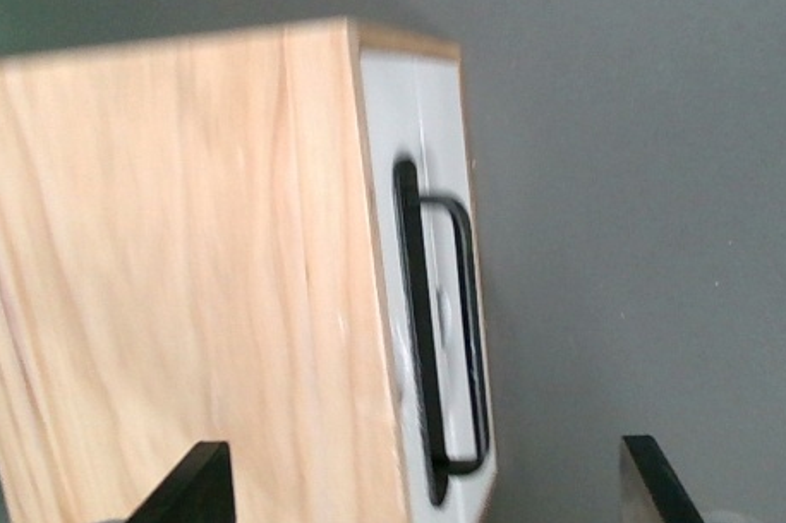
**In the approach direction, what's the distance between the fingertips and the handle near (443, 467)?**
The handle near (443, 467): 0.214 m.

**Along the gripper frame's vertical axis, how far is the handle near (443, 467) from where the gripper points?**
Move 0.095 m down.

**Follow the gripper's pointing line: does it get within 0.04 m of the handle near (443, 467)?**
no

